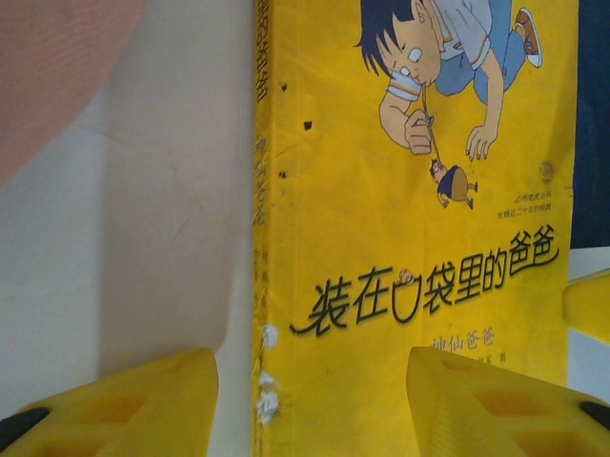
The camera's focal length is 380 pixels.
What's the depth to pixel (592, 238)? In inches, please.
7.6

What's the length of the vector from the book near (410, 190) to pixel (418, 347)? In inches, please.
2.0

What's the distance to the book near (410, 190) from the camera position? In inches, please.
4.7

How far into the scene is pixel (50, 193), counting from the camera? In inches, please.
3.1

Check whether the distance from the camera to pixel (131, 100) is below 6 in.
yes

